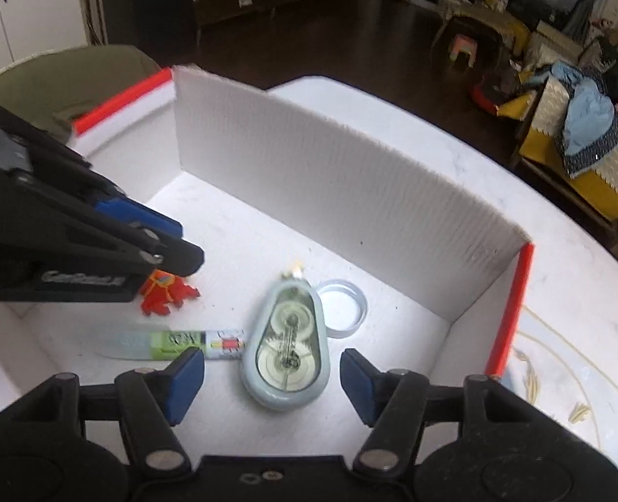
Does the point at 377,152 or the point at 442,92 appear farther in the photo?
the point at 442,92

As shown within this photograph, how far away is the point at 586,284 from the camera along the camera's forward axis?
0.327 m

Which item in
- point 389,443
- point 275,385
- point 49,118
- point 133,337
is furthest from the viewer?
point 49,118

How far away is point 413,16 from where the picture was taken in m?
3.185

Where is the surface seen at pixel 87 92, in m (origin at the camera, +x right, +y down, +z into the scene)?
(-0.331, -0.252, 0.447)

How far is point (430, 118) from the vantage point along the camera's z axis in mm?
1846

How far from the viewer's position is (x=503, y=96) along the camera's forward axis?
2.005 meters

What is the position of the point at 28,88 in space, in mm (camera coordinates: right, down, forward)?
(-410, -256, 385)

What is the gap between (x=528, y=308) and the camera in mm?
294

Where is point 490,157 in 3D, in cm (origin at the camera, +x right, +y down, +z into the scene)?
(95.8, -49.6, 170.7)

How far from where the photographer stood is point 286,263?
28.0cm

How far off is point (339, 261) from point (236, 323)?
95 millimetres

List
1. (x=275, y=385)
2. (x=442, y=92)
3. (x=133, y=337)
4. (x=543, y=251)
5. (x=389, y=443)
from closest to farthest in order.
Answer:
1. (x=389, y=443)
2. (x=275, y=385)
3. (x=133, y=337)
4. (x=543, y=251)
5. (x=442, y=92)

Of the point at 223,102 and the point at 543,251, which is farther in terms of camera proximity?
the point at 543,251

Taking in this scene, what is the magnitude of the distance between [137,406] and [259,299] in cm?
18.9

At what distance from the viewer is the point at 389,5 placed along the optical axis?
10.981 ft

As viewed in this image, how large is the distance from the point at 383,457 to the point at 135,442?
4.6 cm

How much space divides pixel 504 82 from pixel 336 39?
123.7cm

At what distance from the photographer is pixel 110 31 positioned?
1.621 meters

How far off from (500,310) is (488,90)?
2.434 meters

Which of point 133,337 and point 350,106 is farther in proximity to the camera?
point 350,106

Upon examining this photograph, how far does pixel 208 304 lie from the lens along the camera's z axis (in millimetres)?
250

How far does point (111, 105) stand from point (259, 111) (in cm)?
10.5
